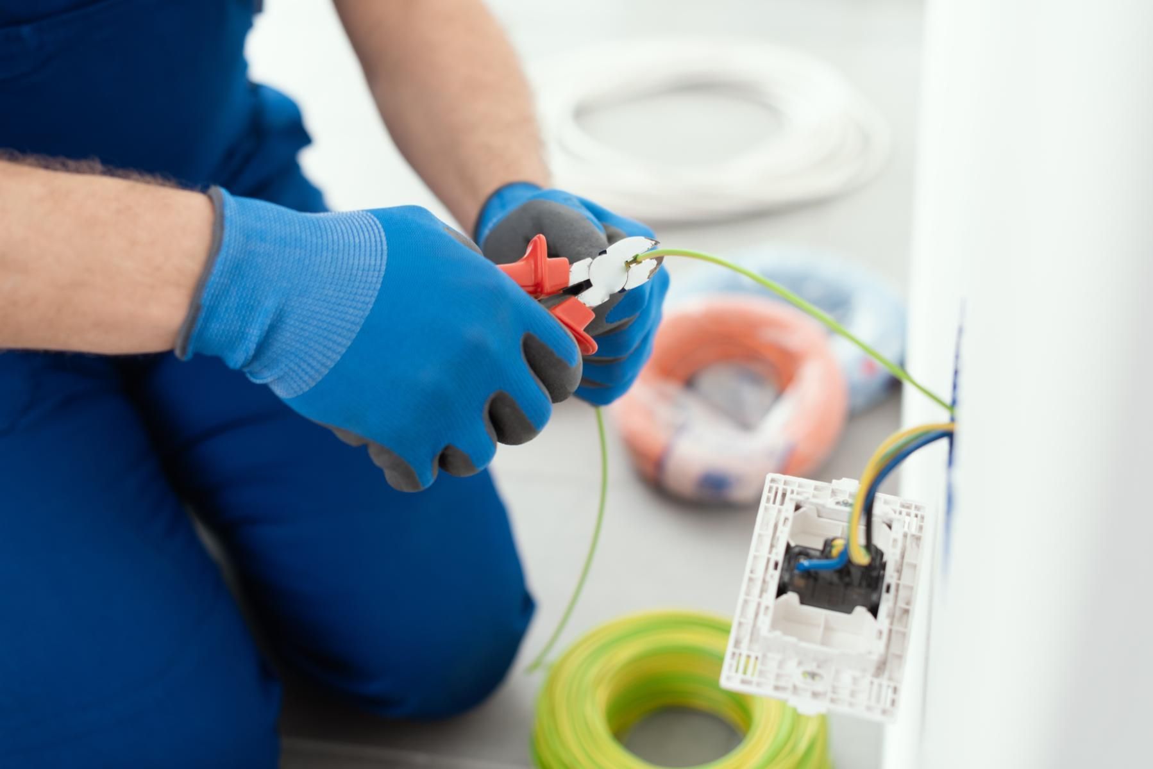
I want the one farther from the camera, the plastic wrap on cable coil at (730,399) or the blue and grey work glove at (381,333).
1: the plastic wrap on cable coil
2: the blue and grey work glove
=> 1
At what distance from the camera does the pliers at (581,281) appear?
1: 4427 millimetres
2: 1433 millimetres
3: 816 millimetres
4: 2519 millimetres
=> 3
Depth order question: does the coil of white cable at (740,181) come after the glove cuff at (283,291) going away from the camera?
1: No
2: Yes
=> 2
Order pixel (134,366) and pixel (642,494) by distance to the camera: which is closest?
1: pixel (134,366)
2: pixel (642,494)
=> 1
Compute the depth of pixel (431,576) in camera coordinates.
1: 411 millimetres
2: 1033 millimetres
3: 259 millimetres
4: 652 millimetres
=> 2
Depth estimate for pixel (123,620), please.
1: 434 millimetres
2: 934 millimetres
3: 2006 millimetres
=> 2
